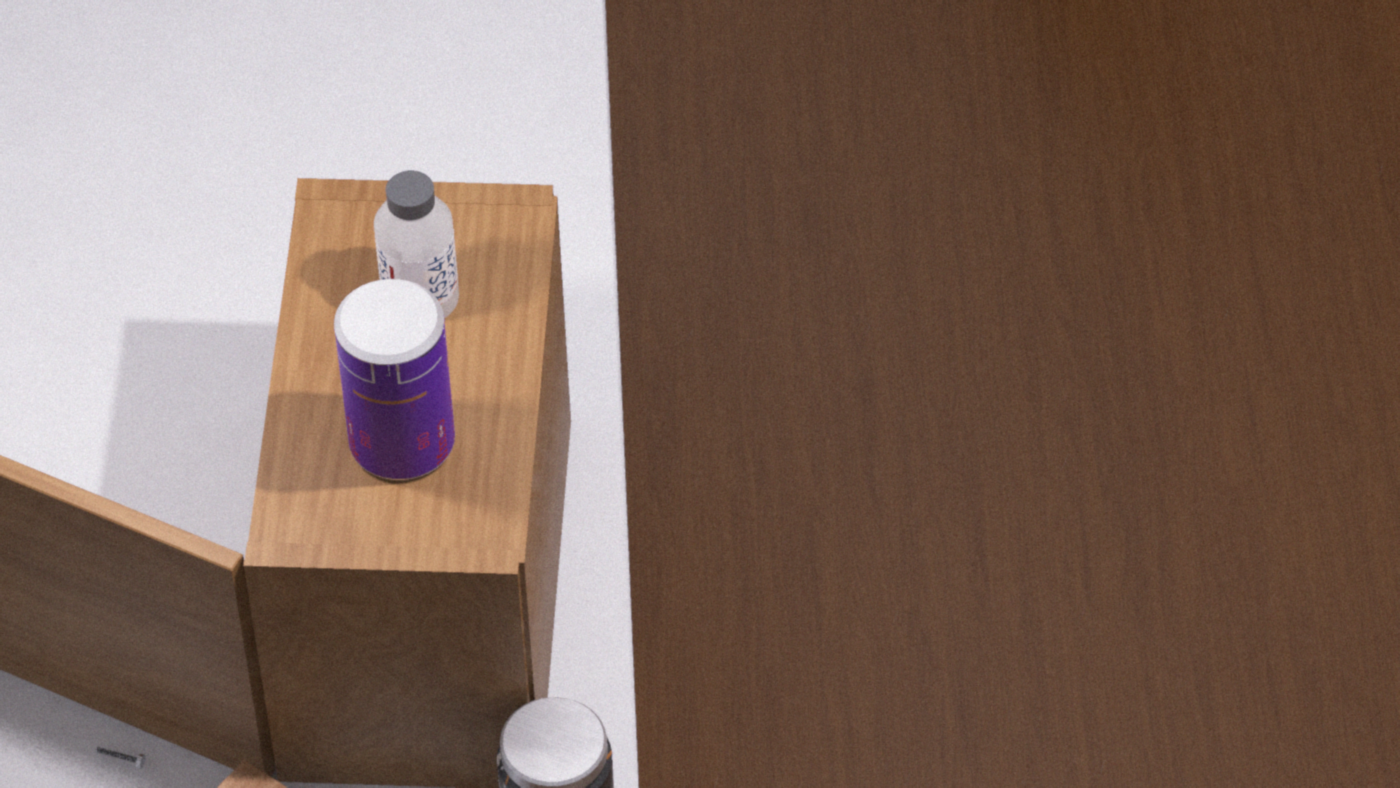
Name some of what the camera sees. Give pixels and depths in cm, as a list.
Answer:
- bolt (136, 760): 293.6 cm
- can (395, 379): 270.5 cm

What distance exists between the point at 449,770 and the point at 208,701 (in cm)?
16.2

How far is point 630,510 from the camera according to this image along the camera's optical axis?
421.2 centimetres

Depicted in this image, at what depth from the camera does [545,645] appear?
2.937m

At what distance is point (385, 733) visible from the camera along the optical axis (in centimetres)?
288.4

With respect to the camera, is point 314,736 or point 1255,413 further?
point 1255,413

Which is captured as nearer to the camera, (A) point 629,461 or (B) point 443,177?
(B) point 443,177

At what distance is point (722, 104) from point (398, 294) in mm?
1831

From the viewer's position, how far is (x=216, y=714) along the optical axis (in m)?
2.893

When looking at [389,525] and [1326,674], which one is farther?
[1326,674]

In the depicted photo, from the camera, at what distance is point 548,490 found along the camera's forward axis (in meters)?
2.924

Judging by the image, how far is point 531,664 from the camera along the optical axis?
2831mm

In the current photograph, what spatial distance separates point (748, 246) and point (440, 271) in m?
1.595

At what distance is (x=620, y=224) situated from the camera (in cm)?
443.0

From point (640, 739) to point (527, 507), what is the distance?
130.3cm

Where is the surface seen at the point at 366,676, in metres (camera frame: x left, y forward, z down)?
(0.209, 2.835, 0.177)

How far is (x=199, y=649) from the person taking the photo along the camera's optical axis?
2839 mm

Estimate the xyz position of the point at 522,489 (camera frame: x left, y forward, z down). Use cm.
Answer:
(10.9, 278.1, 5.9)
